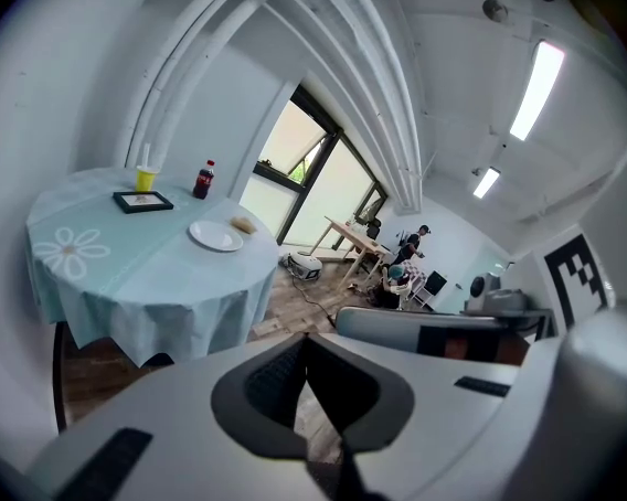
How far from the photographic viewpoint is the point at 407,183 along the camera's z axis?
2878 mm

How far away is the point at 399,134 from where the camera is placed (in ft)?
5.070

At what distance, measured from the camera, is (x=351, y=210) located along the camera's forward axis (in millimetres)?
3199

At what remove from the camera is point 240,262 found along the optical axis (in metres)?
0.393

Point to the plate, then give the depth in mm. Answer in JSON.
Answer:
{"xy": [215, 234], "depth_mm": 427}

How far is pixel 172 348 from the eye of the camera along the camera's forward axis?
244mm

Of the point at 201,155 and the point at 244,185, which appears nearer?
the point at 201,155

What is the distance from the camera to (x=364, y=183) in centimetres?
295.6

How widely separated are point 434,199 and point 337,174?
309.3 centimetres

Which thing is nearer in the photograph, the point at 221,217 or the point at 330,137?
the point at 221,217

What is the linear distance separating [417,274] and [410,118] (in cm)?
288.8

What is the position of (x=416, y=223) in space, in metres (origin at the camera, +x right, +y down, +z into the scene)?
(2.659, -0.697, 3.966)

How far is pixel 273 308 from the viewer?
1.303 m

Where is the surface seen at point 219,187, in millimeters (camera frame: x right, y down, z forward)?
(-667, -460, 1047)

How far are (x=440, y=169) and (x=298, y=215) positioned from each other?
12.476ft

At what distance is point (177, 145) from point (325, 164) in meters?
1.687

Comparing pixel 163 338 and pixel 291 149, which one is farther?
pixel 291 149

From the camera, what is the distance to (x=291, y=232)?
7.823ft
